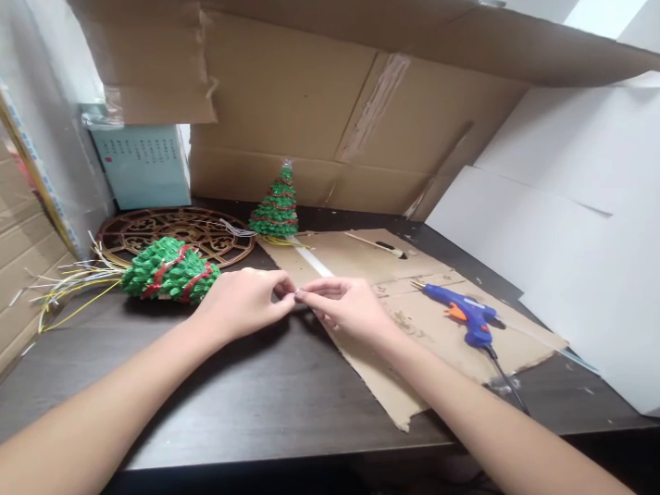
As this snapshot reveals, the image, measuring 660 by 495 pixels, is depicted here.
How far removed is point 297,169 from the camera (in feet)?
2.217

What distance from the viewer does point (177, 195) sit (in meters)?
0.570

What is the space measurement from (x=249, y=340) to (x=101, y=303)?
190 mm

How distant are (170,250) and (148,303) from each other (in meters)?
0.097

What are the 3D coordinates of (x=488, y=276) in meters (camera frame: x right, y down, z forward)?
(0.310, 0.072, 0.656)

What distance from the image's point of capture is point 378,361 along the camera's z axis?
0.371 m

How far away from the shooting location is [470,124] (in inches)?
26.11

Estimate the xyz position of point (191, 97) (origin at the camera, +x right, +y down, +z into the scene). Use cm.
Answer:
(-23.0, -33.3, 43.6)

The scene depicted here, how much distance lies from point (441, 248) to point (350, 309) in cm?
44.2

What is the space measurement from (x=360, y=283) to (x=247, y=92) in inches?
19.29

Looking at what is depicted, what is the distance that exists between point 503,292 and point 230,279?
1.703 feet

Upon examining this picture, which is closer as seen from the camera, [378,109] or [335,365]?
[335,365]

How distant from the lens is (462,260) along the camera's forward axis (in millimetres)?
694

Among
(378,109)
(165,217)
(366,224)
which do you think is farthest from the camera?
(366,224)

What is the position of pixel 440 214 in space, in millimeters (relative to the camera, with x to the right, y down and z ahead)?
(285, -119, 827)

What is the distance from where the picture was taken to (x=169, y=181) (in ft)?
1.781

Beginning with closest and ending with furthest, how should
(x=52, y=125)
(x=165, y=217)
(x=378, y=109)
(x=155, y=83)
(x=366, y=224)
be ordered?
(x=52, y=125), (x=155, y=83), (x=165, y=217), (x=378, y=109), (x=366, y=224)

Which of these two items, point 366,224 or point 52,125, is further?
point 366,224

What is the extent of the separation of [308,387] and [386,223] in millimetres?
592

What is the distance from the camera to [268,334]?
37.0cm

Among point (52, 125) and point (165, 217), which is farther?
point (165, 217)

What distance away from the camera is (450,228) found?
79.0 cm

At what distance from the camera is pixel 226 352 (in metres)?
0.335
